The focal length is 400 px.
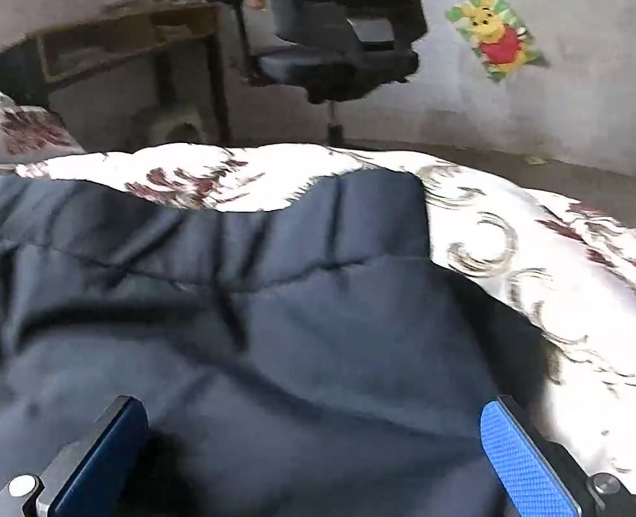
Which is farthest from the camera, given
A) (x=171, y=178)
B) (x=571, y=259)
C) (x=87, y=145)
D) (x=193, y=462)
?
(x=87, y=145)

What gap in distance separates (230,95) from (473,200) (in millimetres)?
1736

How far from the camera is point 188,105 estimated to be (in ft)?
4.935

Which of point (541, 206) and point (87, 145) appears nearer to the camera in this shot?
point (541, 206)

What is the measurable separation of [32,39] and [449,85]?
1543 mm

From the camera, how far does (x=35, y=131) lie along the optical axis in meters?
0.580

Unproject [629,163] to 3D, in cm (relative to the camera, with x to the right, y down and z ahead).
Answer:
(151.1, -49.3, 146.2)

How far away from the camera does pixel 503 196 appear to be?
0.276 m

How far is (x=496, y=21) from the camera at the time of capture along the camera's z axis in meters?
1.315

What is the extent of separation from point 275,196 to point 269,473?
0.755 feet

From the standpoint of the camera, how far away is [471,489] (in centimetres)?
9.4

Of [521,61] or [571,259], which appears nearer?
[571,259]

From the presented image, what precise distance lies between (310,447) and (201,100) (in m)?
1.925

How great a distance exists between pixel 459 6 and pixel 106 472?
1776 mm

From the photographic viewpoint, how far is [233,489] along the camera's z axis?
94mm

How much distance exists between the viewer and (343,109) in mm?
1727

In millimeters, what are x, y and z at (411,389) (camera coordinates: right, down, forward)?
(29, 40, 116)

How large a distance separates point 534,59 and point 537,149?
0.428 m

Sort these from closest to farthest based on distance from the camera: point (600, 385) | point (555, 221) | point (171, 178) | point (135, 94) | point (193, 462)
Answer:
point (193, 462)
point (600, 385)
point (555, 221)
point (171, 178)
point (135, 94)

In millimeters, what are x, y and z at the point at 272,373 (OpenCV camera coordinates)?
(-15, 37, 124)

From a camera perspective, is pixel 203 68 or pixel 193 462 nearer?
pixel 193 462

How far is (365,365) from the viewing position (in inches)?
4.78

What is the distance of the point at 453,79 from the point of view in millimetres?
1524
